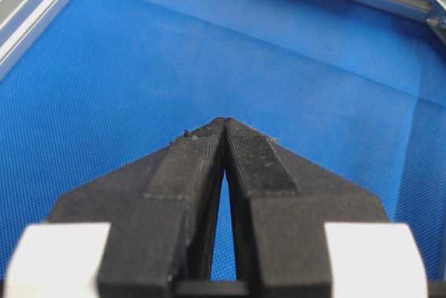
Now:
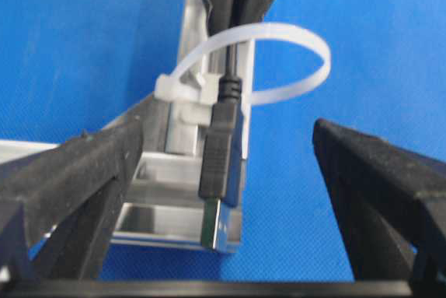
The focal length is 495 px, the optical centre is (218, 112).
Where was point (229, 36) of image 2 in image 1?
out of view
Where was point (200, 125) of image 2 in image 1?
out of view
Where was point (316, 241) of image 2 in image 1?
out of view
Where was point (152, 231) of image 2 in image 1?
out of view
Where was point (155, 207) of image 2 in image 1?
out of view
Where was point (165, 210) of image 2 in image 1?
out of view
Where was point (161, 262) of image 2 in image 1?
out of view
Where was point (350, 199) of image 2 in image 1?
on the gripper
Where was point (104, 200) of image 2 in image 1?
on the gripper
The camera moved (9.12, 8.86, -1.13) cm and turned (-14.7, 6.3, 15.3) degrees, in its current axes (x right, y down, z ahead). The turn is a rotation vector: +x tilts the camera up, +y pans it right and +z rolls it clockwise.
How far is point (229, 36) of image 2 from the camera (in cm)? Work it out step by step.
Match in image 1: out of view, so can't triangulate
Estimated depth ≈ 13.3 cm
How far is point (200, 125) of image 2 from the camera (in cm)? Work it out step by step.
Match in image 1: out of view, so can't triangulate
Estimated depth ≈ 17.8 cm
